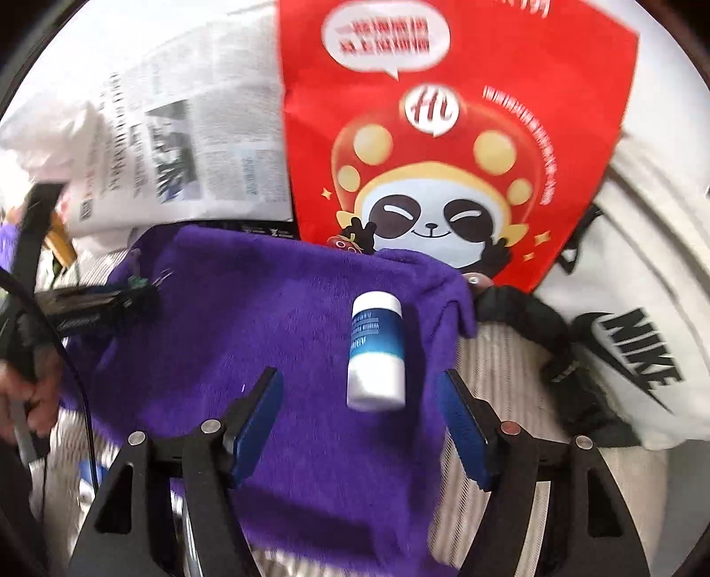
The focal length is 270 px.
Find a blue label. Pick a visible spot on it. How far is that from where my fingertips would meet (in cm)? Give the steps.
Where the fingertips would meet: at (362, 377), depth ≈ 12.9 cm
Blue label: at (378, 331), depth ≈ 17.5 cm
Ahead = object depth − fingertip depth = 17.5 − 12.9 = 4.6 cm
Right of the fingertips ≈ 1.0 cm
Down from the fingertips ≈ -1.7 cm
Straight-line distance = √(ahead² + right² + down²) = √(4.6² + 1.0² + (-1.7)²) = 5.0 cm
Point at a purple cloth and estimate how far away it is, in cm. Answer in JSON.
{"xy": [344, 485], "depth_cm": 14.3}
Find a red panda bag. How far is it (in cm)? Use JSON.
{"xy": [457, 133], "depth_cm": 13.8}
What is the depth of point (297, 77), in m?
0.131
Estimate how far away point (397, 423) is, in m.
0.169
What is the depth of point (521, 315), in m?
0.210
